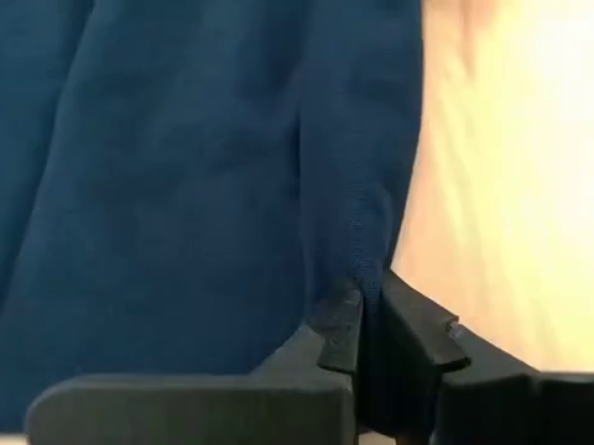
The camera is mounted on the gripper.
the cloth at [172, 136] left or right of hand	Left
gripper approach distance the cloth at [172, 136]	4 centimeters
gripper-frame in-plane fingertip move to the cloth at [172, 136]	Left: 6 centimeters / up: 4 centimeters
